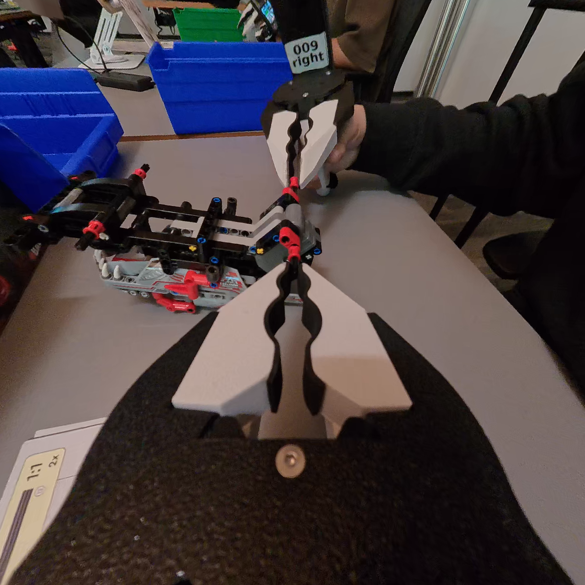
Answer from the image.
Between the spot at (x=287, y=243) and the grey table near (x=395, y=285), the nearer to the camera turns out to be the spot at (x=287, y=243).
The z-distance from the camera to the spot at (x=293, y=73) is 265mm.
The Euclidean distance from the grey table near (x=395, y=285) to the spot at (x=562, y=497) measures 170mm.
The spot at (x=149, y=136) sits deeper in the scene than the spot at (x=576, y=227), by 243mm.
The distance between the lens and the spot at (x=579, y=342) is 184mm.
